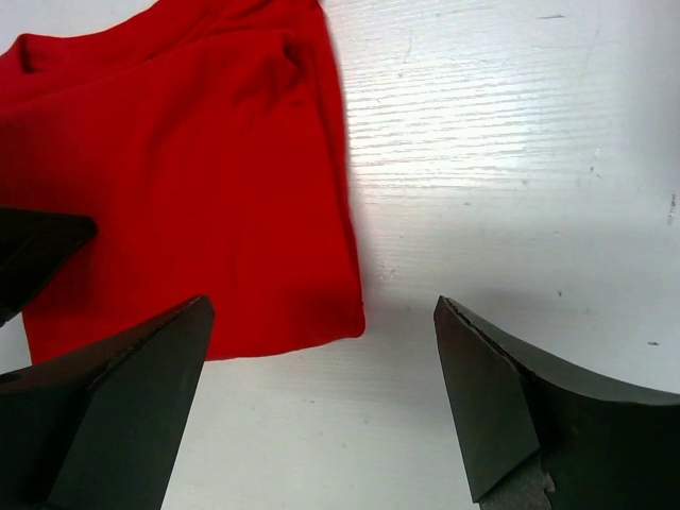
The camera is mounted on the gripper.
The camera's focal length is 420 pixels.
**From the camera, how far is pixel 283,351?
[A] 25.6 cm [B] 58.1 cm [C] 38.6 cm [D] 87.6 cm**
[A] 25.6 cm

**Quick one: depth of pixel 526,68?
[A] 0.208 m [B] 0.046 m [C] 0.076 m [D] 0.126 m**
[A] 0.208 m

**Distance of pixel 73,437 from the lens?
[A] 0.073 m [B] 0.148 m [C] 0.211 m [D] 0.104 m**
[A] 0.073 m

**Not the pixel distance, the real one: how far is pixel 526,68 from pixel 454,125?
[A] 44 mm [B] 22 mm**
[A] 44 mm

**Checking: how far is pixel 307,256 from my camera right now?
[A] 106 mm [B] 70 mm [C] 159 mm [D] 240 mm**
[D] 240 mm

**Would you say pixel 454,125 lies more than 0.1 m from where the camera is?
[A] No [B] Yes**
[B] Yes

